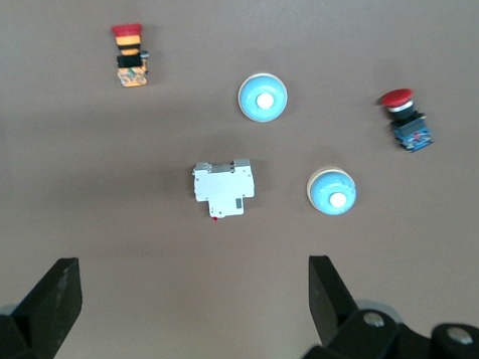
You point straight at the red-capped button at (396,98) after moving 23.9cm to the right and 5.2cm up.
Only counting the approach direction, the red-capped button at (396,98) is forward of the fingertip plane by 33.4cm.
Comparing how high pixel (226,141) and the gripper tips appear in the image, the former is higher.
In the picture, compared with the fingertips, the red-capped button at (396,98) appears higher.
